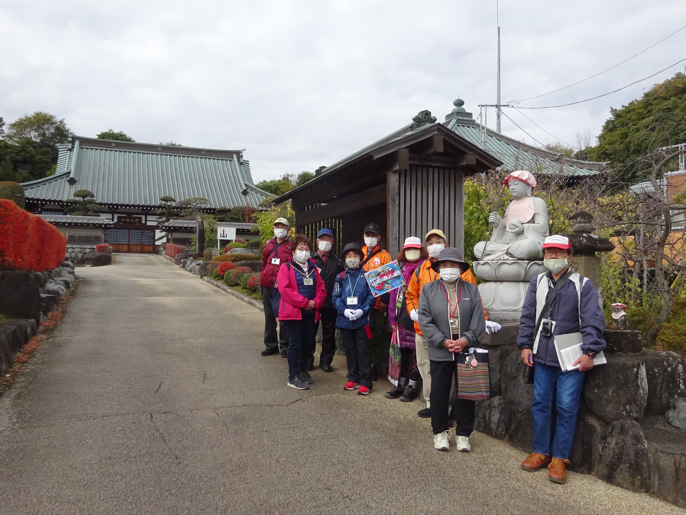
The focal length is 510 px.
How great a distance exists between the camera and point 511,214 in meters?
5.04

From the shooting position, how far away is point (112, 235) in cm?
3764

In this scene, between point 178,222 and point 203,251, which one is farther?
point 178,222

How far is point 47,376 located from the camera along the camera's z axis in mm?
6351

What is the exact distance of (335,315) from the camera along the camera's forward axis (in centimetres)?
694

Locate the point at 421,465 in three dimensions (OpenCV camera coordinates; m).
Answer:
(0.61, 1.61, 3.99)

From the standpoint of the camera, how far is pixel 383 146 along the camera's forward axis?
6.51m

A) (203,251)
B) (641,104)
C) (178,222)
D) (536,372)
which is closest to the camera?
(536,372)

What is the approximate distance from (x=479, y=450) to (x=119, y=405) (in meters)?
3.62

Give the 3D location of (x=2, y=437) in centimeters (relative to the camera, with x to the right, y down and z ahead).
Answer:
(-293, 154, 448)

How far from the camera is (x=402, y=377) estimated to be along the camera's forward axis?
18.9 feet

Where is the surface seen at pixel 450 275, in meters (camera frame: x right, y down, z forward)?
(0.90, 0.15, 4.27)

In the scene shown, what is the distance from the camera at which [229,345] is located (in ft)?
27.2

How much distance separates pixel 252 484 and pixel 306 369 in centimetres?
293

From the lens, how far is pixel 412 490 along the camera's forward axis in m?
3.57

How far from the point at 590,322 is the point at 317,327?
3.69 meters

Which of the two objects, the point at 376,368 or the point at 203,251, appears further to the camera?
the point at 203,251

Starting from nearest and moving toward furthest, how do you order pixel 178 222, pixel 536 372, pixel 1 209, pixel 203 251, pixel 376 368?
pixel 536 372
pixel 376 368
pixel 1 209
pixel 203 251
pixel 178 222

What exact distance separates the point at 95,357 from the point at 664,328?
24.1ft

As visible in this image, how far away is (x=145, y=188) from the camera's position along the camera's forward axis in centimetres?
4068

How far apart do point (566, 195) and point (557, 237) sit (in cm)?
885

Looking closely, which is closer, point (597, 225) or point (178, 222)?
point (597, 225)

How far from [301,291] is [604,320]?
3.18 m
